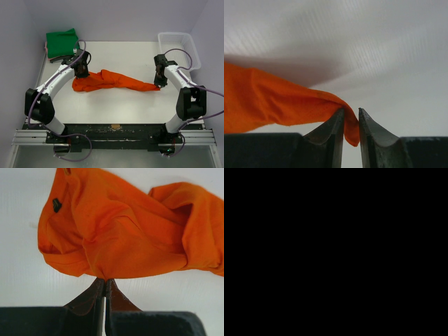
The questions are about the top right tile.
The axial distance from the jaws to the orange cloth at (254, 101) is two centimetres.
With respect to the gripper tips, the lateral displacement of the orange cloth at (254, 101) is eleven centimetres left.
